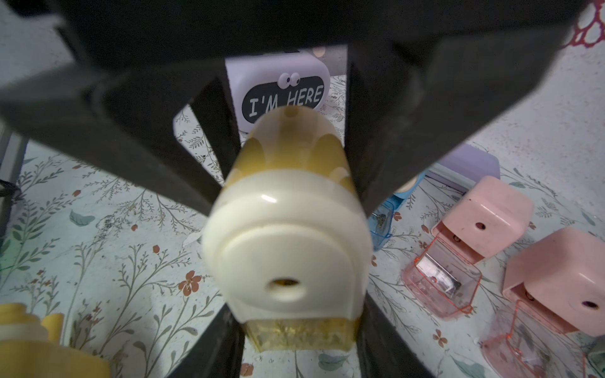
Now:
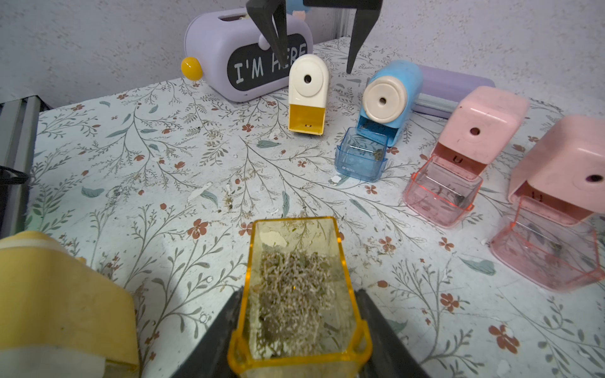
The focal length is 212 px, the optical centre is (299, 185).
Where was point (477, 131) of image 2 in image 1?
[483, 227]
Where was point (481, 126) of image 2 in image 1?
[488, 224]
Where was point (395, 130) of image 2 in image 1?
[402, 200]
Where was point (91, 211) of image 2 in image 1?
[77, 244]
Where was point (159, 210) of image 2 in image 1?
[152, 253]
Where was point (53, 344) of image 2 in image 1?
out of view
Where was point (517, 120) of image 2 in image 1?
[523, 227]
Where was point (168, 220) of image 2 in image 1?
[159, 267]
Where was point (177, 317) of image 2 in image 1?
out of view
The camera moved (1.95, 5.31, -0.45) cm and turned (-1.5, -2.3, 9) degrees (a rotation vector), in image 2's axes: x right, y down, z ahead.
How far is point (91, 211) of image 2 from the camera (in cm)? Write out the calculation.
In image 1: (77, 244)
Lens distortion: small
Without the rotation = (77, 244) rotated by (1.5, 2.3, -9) degrees = (107, 268)
Parallax in y = 268 - 211 = 57 px
Pixels from centre = 268 - 185 = 83 px
Depth = (focal length * move down - pixels from centre * move ahead) / parallax = (212 * 5.31 - 83 * (-0.45)) / 57 = (1125.72 - (-37.35)) / 57 = 1163.07 / 57 = 20.4 cm
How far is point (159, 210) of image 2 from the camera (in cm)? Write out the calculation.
In image 1: (152, 253)
Lens distortion: small
Without the rotation = (152, 253) rotated by (1.5, 2.3, -9) degrees = (177, 266)
Parallax in y = 266 - 210 = 56 px
Pixels from centre = 266 - 185 = 81 px
Depth = (focal length * move down - pixels from centre * move ahead) / parallax = (212 * 5.31 - 81 * (-0.45)) / 56 = (1125.72 - (-36.45)) / 56 = 1162.17 / 56 = 20.8 cm
